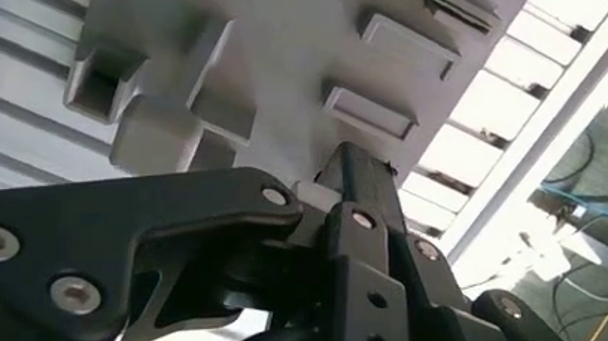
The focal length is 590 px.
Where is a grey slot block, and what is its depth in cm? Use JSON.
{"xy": [383, 33], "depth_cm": 32.6}
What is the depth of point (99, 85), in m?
0.33
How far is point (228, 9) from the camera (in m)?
0.33
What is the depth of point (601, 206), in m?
1.33
